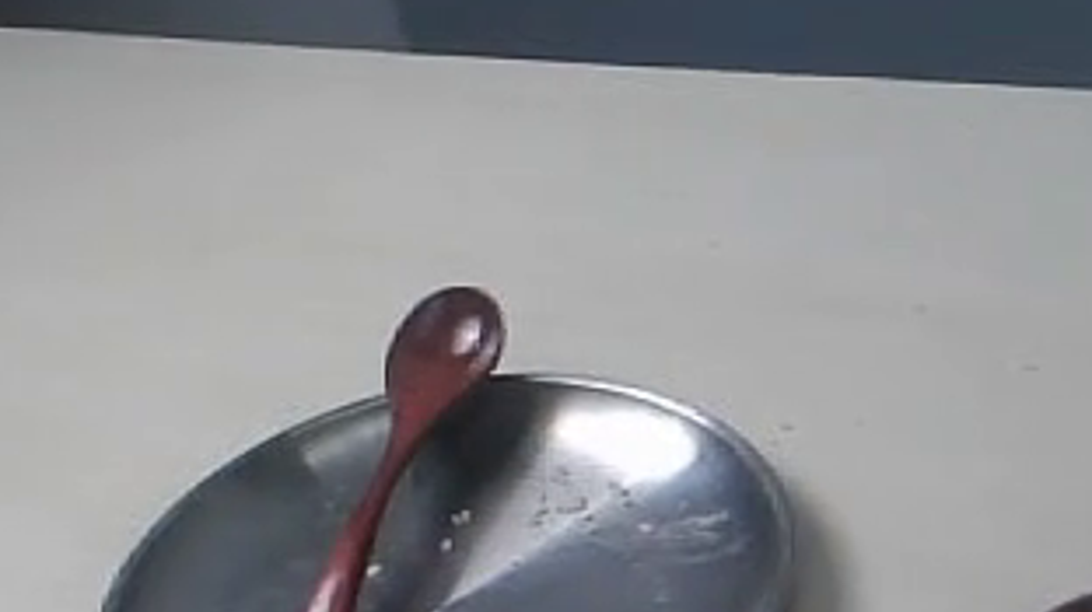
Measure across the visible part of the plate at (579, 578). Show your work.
Real span ≈ 20.0 cm
Edges: (112, 584), (794, 572)
Span in pixels = √((794 − 112)² + (584 − 572)²) = 682 px
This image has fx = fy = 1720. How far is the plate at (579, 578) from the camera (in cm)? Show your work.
Depth = focal length × real span ÷ span in pixels = 1720 × 20.0 ÷ 682 = 50.4 cm
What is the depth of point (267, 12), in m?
1.598
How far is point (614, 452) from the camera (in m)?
0.536
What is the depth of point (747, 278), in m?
0.619
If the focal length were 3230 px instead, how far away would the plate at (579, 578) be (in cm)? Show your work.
Depth = focal length × real span ÷ span in pixels = 3230 × 20.0 ÷ 682 = 94.7 cm
